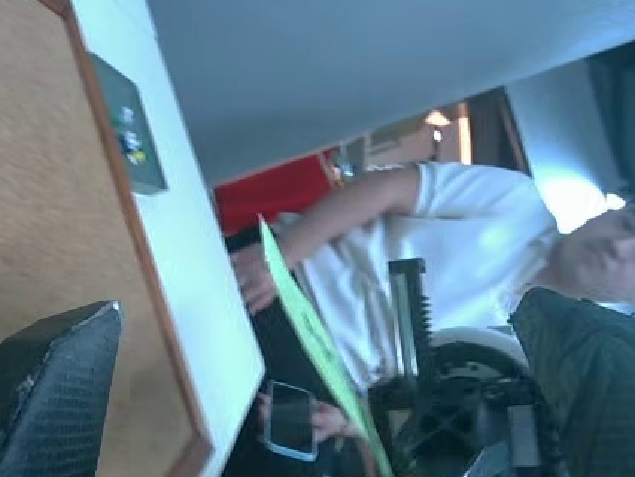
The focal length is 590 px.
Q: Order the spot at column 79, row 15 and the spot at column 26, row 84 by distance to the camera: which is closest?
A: the spot at column 26, row 84
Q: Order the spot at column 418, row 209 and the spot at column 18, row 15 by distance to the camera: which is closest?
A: the spot at column 18, row 15
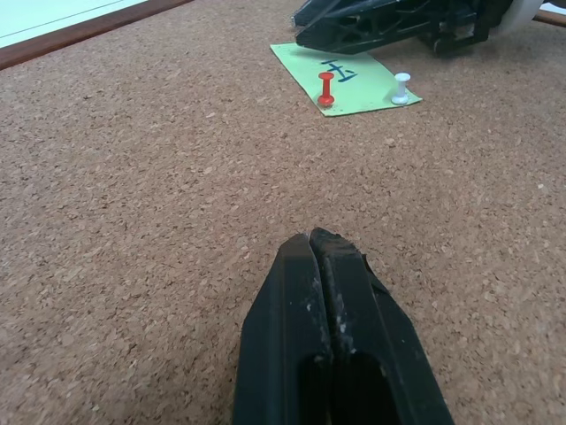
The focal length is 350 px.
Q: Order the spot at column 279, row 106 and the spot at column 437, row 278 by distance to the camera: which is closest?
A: the spot at column 437, row 278
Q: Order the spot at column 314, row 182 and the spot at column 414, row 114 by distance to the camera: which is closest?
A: the spot at column 314, row 182
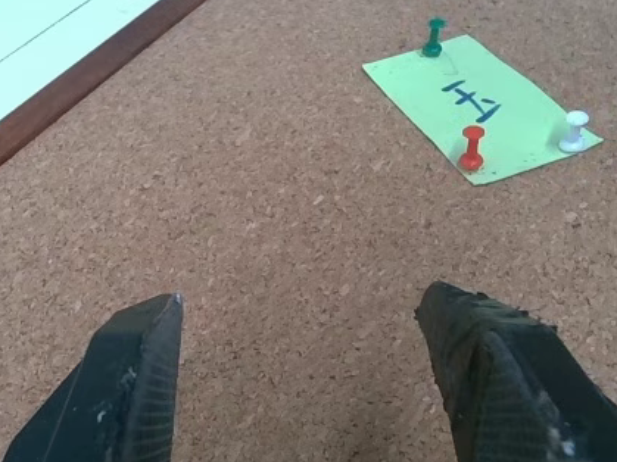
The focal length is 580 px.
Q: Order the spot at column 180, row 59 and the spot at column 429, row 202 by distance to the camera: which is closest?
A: the spot at column 429, row 202
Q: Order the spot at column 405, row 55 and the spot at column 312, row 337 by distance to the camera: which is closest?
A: the spot at column 312, row 337
